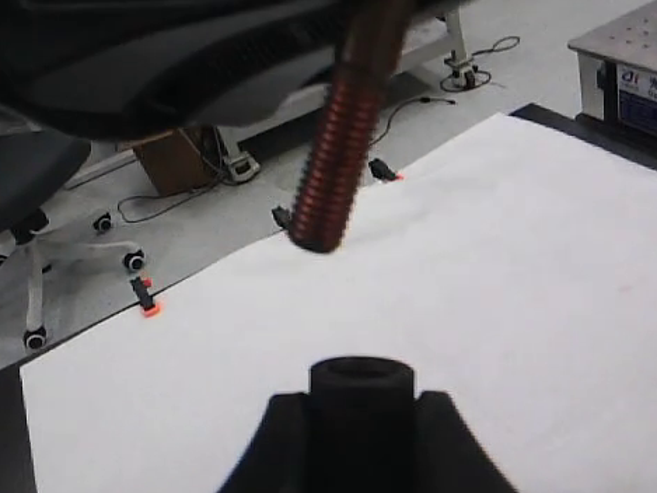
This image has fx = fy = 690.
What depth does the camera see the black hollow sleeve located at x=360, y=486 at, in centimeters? 10.7 cm from the camera.
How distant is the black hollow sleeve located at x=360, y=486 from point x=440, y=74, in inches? Looks like 110.2 in.
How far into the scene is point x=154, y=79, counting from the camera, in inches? Maybe 5.0 in.
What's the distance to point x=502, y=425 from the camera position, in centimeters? 46.2 cm or so.
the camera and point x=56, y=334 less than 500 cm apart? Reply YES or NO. YES
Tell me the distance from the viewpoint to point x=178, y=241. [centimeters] Looks like 230.8 cm.
